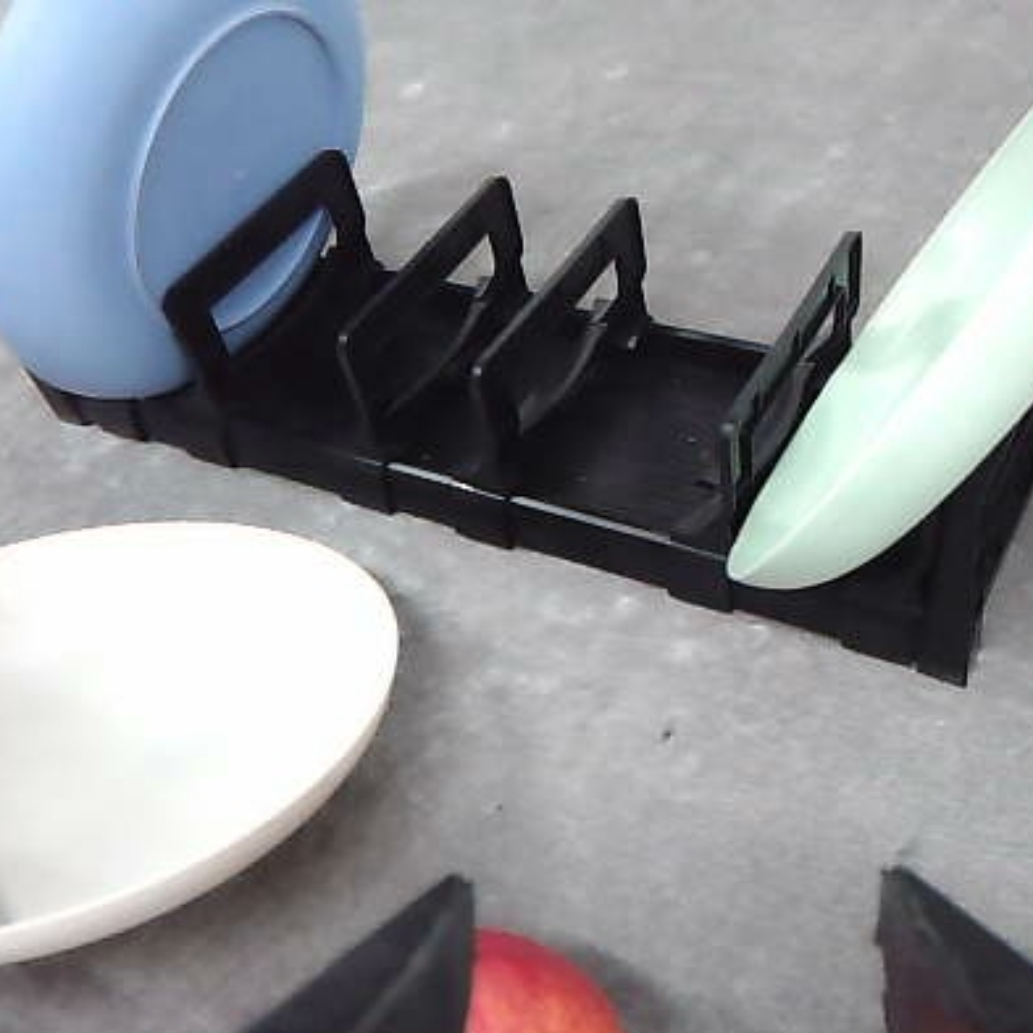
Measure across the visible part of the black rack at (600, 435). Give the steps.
Physical span ≈ 12.3 cm
Opposite edges: (513, 546), (613, 205)
Span in pixels = sqrt((613 - 513)^2 + (546 - 205)^2) = 355 px
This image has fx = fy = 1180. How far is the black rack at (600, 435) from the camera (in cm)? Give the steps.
Depth = focal length * physical span / span in pixels = 1180 * 12.3 / 355 = 40.9 cm
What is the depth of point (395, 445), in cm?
43.4
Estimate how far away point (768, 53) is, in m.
0.626
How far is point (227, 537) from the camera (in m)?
0.409
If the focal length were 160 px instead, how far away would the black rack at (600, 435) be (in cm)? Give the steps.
Depth = focal length * physical span / span in pixels = 160 * 12.3 / 355 = 5.5 cm
